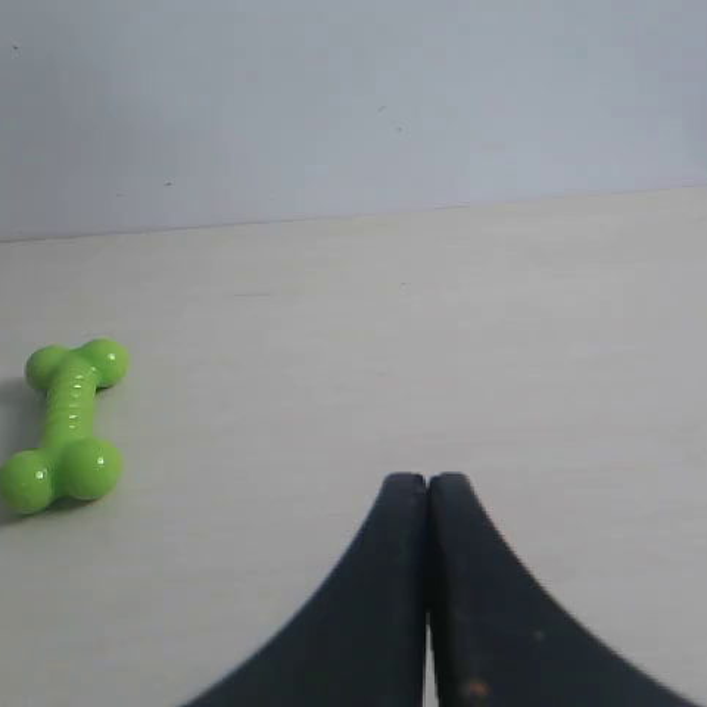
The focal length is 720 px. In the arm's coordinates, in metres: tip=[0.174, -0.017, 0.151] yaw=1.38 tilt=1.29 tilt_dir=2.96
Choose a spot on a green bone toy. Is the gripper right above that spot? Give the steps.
Green bone toy: pixel (64, 424)
Where the gripper would land: below the picture
Offset right in the picture ≈ -0.190 m
Offset up in the picture ≈ 0.205 m
Picture right, in the arm's axes = (cos(yaw), sin(yaw)) = (cos(1.38), sin(1.38)) = (0.190, 0.982)
Picture up, in the arm's axes = (-sin(yaw), cos(yaw)) = (-0.982, 0.190)
Move = offset right · picture right + offset up · picture up = -0.190 · (0.190, 0.982) + 0.205 · (-0.982, 0.190) = (-0.237, -0.148) m
Target = tip + move = (0.174, -0.017) + (-0.237, -0.148) = (-0.063, -0.165) m
Length of the move = √((-0.237)² + (-0.148)²) = 0.279 m
Lined up (within 0.02 m)? 0.279 ≥ 0.02, so no
